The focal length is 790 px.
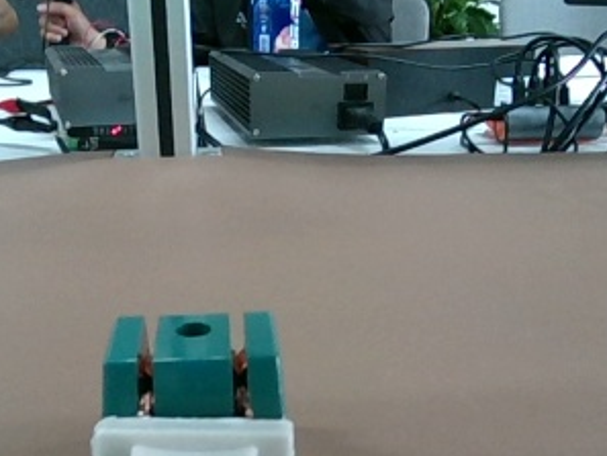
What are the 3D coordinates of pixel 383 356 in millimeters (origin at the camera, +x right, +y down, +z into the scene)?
(29, 46, 282)

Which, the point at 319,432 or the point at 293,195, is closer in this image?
the point at 319,432

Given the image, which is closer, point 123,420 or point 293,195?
point 123,420

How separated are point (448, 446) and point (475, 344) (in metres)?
0.074

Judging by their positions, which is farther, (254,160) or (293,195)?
(254,160)

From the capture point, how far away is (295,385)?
0.260m

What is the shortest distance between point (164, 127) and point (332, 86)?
172 mm

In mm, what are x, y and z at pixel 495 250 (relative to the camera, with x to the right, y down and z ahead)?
(95, 12, 396)

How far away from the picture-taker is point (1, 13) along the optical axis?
66.47 inches

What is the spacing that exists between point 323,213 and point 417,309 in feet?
0.479

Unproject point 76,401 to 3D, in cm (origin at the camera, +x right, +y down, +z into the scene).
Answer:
(-7.3, 5.6, 24.9)

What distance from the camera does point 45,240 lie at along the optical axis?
0.410 metres

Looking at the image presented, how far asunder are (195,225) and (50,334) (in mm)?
146

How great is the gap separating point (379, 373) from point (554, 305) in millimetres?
100

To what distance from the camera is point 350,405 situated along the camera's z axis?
247mm

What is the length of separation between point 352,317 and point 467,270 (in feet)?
0.262

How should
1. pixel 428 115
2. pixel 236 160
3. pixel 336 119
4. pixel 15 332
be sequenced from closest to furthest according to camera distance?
pixel 15 332 → pixel 236 160 → pixel 336 119 → pixel 428 115

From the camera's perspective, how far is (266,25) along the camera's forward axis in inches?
42.86

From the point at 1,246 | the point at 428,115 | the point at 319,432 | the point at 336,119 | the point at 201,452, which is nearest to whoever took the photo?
the point at 201,452

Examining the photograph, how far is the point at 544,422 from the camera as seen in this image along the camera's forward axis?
23.8 centimetres

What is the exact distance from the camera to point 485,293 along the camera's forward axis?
0.341 m

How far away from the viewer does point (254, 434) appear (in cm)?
14.3

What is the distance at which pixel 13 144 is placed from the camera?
0.645 metres
